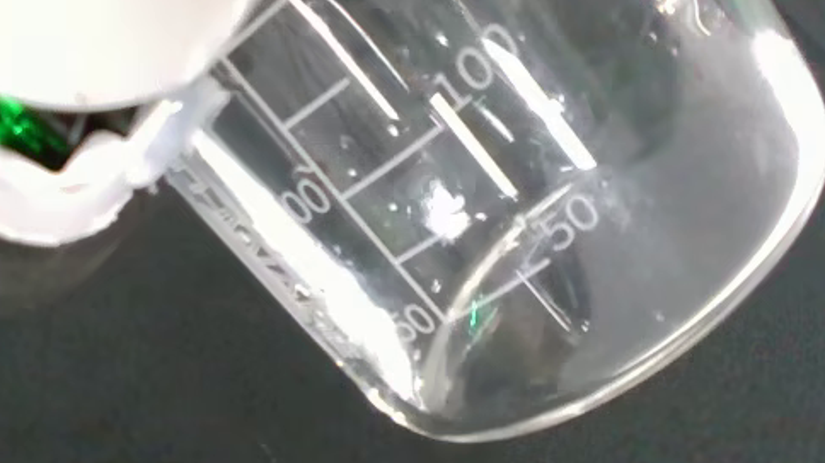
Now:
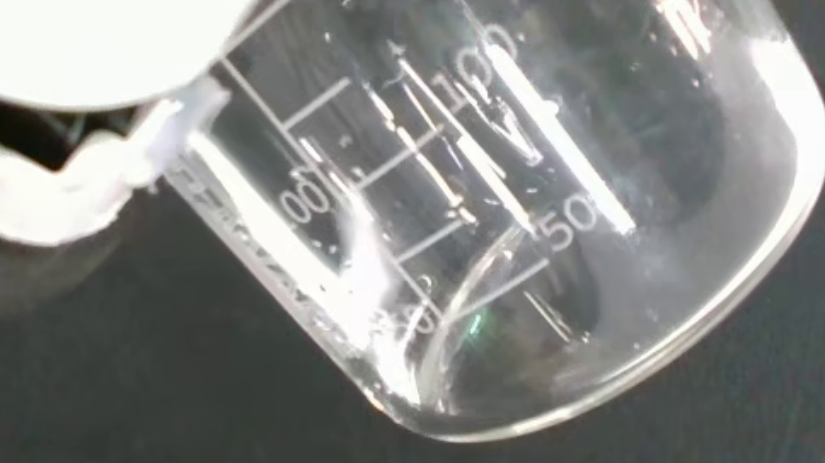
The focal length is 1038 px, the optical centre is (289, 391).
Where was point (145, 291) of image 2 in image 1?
[142, 285]
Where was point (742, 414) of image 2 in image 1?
[770, 402]
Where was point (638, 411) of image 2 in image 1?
[659, 399]
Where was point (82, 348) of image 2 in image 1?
[78, 341]
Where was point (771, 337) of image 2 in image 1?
[797, 324]
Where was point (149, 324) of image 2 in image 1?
[146, 317]
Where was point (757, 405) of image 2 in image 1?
[786, 393]
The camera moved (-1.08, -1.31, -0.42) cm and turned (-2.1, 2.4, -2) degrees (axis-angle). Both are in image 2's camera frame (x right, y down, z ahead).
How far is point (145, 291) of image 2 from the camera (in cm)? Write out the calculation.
In image 1: (142, 285)
Lens distortion: small
Without the rotation = (142, 285) rotated by (2.1, -2.4, 2) degrees = (101, 240)
Shift in y = 240 − 291 = -51 px
Pixels from centre = 240 − 391 = -151 px
Depth = (focal length × move down − pixels from centre × move ahead) / shift = (1038 × (-1.31) − (-151) × (-0.42)) / (-51) = (-1359.78 − 63.42) / (-51) = -1423.2 / (-51) = 27.9 cm
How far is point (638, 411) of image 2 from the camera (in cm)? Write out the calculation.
In image 1: (659, 399)
Lens distortion: small
Without the rotation = (659, 399) rotated by (2.1, -2.4, 2) degrees = (611, 373)
Shift in y = 373 − 411 = -38 px
Pixels from centre = 373 − 391 = -18 px
Depth = (focal length × move down − pixels from centre × move ahead) / shift = (1038 × (-1.31) − (-18) × (-0.42)) / (-38) = (-1359.78 − 7.56) / (-38) = -1367.34 / (-38) = 36.0 cm
